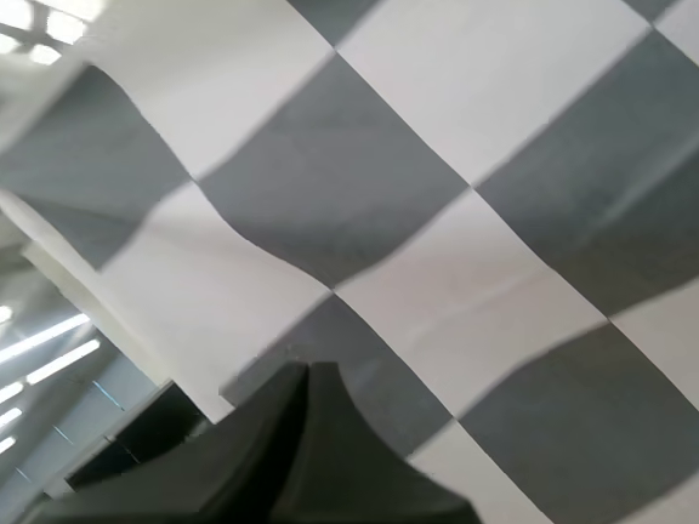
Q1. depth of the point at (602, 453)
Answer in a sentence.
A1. Seen from the camera, the point at (602, 453) lies at a depth of 15.2 inches.

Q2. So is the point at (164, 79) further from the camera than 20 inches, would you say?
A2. no

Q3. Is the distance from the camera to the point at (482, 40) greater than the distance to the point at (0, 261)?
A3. no

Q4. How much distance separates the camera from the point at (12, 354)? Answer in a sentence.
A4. Along the camera's viewing axis, the point at (12, 354) is 166.3 inches out.

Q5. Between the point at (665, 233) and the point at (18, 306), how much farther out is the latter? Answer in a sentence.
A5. Taking the point at (665, 233) as the reference, the point at (18, 306) is farther away by 152.1 inches.

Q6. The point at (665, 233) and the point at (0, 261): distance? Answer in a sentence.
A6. The distance of the point at (665, 233) from the point at (0, 261) is about 191.0 inches.

